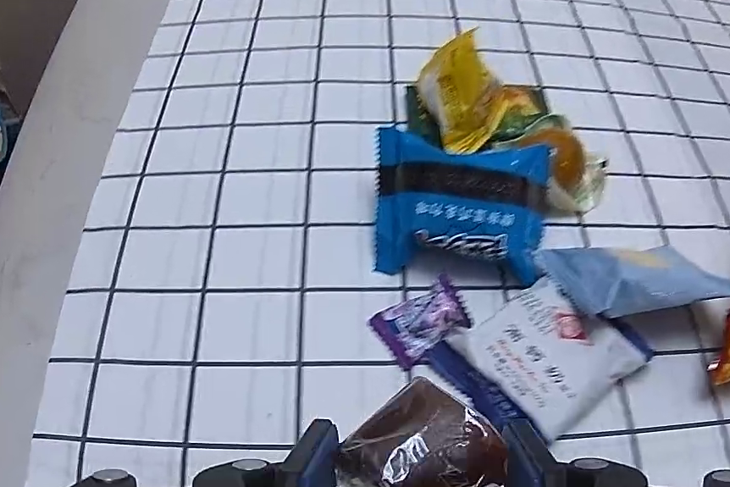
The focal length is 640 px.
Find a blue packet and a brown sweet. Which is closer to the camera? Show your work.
Blue packet: at (475, 206), depth ≈ 27.8 cm
Brown sweet: at (423, 458), depth ≈ 13.4 cm
Compare the depths: 13.4 < 27.8
Closer to the camera: brown sweet
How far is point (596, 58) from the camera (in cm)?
41.2
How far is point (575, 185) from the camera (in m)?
0.32
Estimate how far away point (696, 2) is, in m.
0.48
